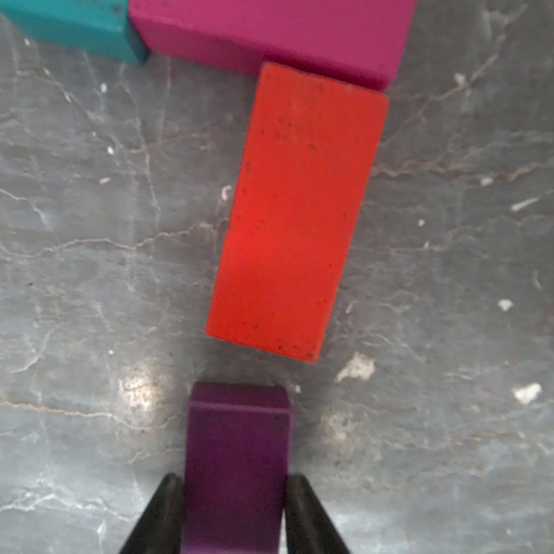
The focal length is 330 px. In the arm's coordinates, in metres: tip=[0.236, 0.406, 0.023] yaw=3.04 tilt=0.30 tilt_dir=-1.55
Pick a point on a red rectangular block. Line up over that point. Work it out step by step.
Red rectangular block: at (294, 211)
Where the gripper would land: (243, 488)
Gap right in the picture ≈ 0.012 m
Gap up in the picture ≈ 0.072 m
Picture right, in the arm's axes = (cos(yaw), sin(yaw)) = (cos(3.04), sin(3.04)) = (-0.995, 0.101)
Picture up, in the arm's axes = (-sin(yaw), cos(yaw)) = (-0.101, -0.995)
Move = gap right × picture right + gap up × picture up = 0.012 × (-0.995, 0.101) + 0.072 × (-0.101, -0.995) = (-0.019, -0.070) m
New position = tip + move = (0.236, 0.406) + (-0.019, -0.070) = (0.217, 0.336) m
Length of the move = √((-0.019)² + (-0.070)²) = 0.073 m
Lined up before the move (within 0.02 m)? 0.073 ≥ 0.02, so no
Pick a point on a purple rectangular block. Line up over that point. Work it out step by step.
Purple rectangular block: at (235, 438)
Where the gripper would land: (243, 488)
Gap right in the picture ≈ -0.003 m
Gap up in the picture ≈ 0.018 m
Picture right, in the arm's axes = (cos(yaw), sin(yaw)) = (cos(3.04), sin(3.04)) = (-0.995, 0.101)
Picture up, in the arm's axes = (-sin(yaw), cos(yaw)) = (-0.101, -0.995)
Move = gap right × picture right + gap up × picture up = -0.003 × (-0.995, 0.101) + 0.018 × (-0.101, -0.995) = (0.001, -0.018) m
New position = tip + move = (0.236, 0.406) + (0.001, -0.018) = (0.237, 0.388) m
Length of the move = √(0.001² + (-0.018)²) = 0.018 m
Lined up before the move (within 0.02 m)? 0.018 < 0.02, so yes
